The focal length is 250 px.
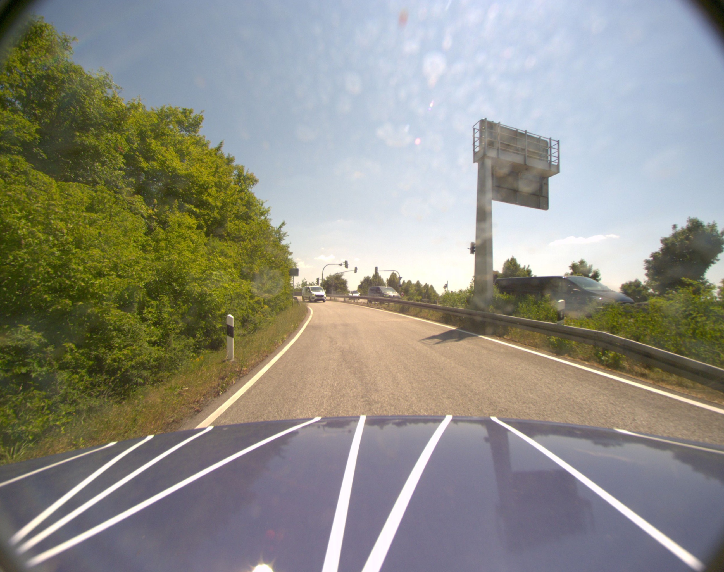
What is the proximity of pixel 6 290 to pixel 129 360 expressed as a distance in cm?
162

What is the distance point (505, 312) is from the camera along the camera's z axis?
9.42 m

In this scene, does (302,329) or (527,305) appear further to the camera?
(302,329)

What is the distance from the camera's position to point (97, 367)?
12.3 feet

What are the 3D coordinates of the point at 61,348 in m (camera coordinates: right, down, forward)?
(-4.07, 0.81, 3.43)

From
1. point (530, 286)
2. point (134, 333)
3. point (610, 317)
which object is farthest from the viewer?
point (530, 286)

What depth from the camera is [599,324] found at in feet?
20.8

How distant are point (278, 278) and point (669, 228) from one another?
113 feet

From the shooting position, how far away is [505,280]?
4395cm

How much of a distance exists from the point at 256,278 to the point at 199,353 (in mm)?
4835

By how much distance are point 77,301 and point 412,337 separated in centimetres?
757

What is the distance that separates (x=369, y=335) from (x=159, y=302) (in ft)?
19.7

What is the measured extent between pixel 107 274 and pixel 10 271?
81 centimetres

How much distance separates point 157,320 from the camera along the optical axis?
17.6 ft

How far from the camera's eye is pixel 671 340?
4.87 m

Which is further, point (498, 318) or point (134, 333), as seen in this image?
point (498, 318)

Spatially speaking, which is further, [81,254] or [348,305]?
[348,305]

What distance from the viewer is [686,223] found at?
73.9 ft

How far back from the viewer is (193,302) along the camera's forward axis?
5788 millimetres

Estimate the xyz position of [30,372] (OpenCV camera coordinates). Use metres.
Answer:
(-3.84, 0.97, 2.94)

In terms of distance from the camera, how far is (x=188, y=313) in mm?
5404

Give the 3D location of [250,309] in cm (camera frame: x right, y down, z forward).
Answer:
(-439, 78, 993)

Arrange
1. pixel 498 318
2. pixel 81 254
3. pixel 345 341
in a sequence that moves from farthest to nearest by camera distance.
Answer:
pixel 498 318
pixel 345 341
pixel 81 254
